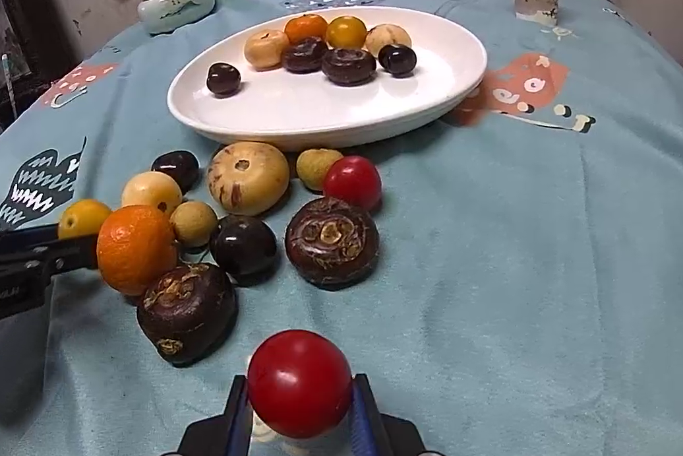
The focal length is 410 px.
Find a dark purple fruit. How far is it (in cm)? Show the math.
Pixel: (189, 307)
Opposite edges: (150, 340), (229, 281)
Size in the image = √((229 - 150)² + (340 - 281)²) = 99 px
True size ≈ 4.4 cm
Depth = focal length · true size / size in the image = 410 · 4.4 / 99 = 18.2 cm
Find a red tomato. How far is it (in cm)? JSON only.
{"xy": [299, 379], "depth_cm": 10.6}
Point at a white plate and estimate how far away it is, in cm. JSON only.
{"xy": [281, 107], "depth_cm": 28.9}
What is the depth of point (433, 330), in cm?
16.1
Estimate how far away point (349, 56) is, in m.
0.282
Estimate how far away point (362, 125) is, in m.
0.206
